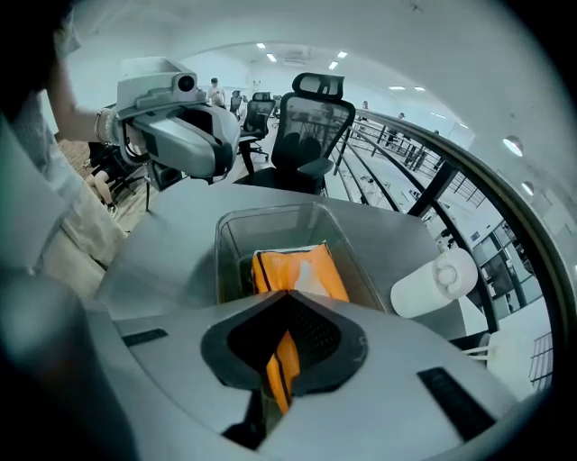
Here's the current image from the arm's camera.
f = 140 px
Relative to the camera, point (383, 185) is deeper than point (192, 171) by 66.2 cm.
In the comparison between point (258, 158) and point (206, 277), the closer to the camera is point (206, 277).
The distance from the camera to point (286, 131) is 83.2 cm.
The estimated depth of point (295, 150) from the camera is 86.9 cm.
Point (334, 126) appears at a camera distance of 67.6 cm.
distance from point (334, 126) to point (206, 277) is roughly 91.8 cm
